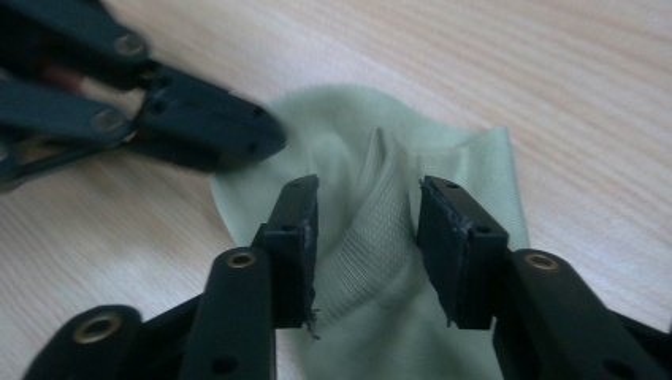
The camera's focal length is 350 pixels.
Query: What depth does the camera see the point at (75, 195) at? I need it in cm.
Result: 13.0 cm
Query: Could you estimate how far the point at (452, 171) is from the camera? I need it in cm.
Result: 10.9 cm
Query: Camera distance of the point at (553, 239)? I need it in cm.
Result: 11.4 cm
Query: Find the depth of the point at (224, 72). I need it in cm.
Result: 14.7 cm
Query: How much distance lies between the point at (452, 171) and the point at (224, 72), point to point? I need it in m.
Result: 0.103 m
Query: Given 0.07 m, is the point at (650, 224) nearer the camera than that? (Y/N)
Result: N
